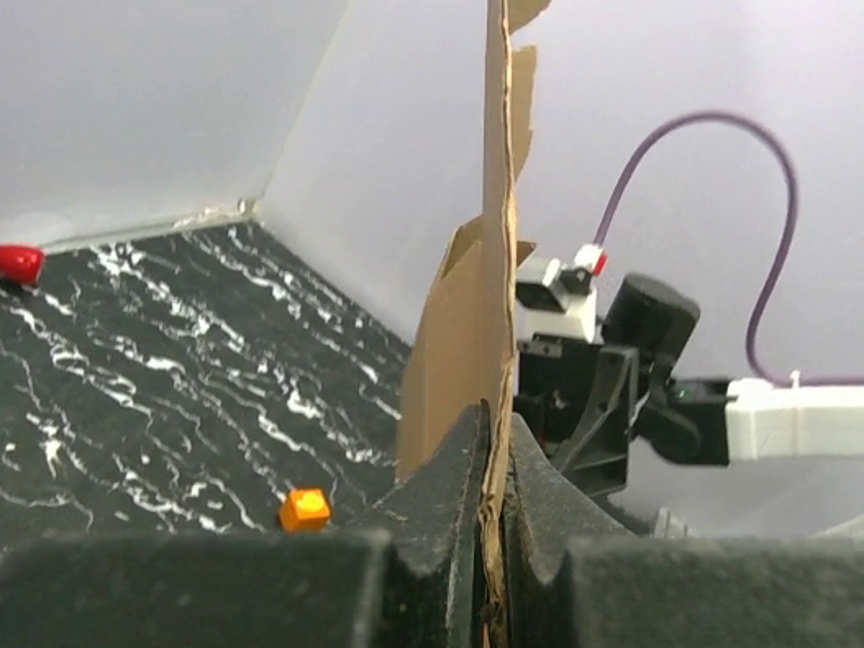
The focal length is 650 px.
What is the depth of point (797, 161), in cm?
71.0
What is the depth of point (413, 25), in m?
0.82
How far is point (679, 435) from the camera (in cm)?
51.1
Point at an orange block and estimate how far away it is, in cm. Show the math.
Position in the image: (304, 512)
Edges: (281, 510), (328, 510)
Span in the image = 328 - 281 = 47 px
Real span ~ 3.9 cm
Depth = focal length * real span / span in the image = 650 * 3.9 / 47 = 53.9 cm
